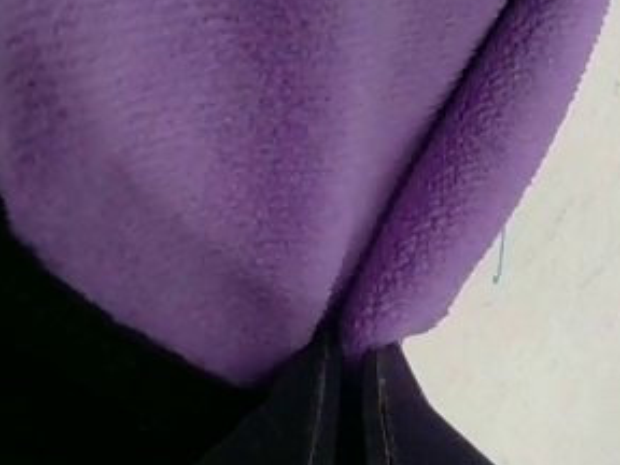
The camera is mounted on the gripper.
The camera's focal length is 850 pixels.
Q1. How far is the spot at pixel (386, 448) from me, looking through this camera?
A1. Close to 9.3 centimeters.

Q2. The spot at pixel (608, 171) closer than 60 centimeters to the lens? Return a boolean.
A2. True

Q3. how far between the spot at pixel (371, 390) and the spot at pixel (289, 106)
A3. My estimate is 4.0 centimeters.

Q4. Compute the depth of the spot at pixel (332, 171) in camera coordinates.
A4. I'd say 12.5 centimeters.

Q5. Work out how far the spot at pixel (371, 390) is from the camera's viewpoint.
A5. Somewhere near 11.4 centimeters.

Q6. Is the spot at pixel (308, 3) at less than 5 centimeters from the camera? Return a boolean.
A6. False

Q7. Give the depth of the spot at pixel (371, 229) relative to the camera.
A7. Its depth is about 13.9 centimeters.

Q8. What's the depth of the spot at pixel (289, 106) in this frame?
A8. Depth: 11.6 centimeters.

